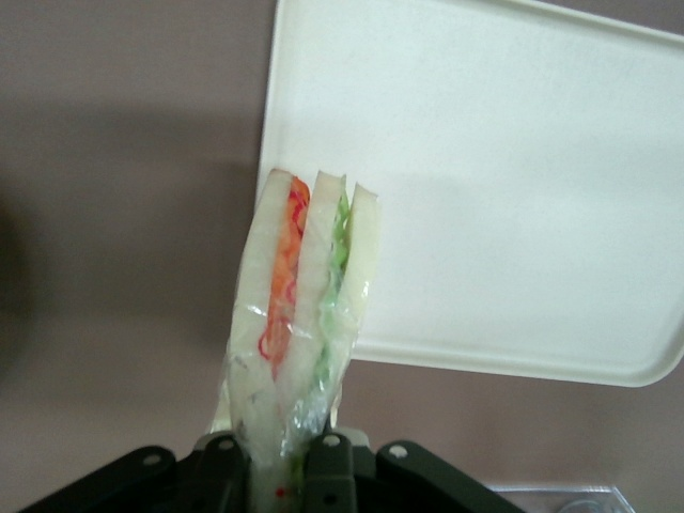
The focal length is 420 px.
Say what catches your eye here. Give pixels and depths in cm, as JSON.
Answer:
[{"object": "sandwich", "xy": [304, 290], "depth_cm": 13.3}]

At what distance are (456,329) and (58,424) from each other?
34.7 centimetres

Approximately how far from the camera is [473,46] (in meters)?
0.264

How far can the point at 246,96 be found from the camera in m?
0.265

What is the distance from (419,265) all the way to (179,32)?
22.3 cm

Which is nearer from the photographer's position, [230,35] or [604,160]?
[230,35]

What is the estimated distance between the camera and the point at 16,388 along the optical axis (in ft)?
1.095

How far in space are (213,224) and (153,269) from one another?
58 mm

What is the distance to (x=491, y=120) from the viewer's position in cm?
28.3

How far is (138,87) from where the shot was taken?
25.7 centimetres

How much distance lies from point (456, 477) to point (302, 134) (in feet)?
0.753

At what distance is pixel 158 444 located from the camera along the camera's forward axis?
1.210ft

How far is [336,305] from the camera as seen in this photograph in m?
0.132

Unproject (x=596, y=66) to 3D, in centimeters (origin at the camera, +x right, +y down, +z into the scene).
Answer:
(16.8, -13.0, 27.5)

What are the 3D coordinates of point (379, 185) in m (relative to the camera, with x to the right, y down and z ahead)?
(0.025, -0.054, 0.293)

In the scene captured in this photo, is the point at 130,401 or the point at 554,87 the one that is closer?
the point at 554,87

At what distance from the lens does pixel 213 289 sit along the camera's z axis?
12.36 inches
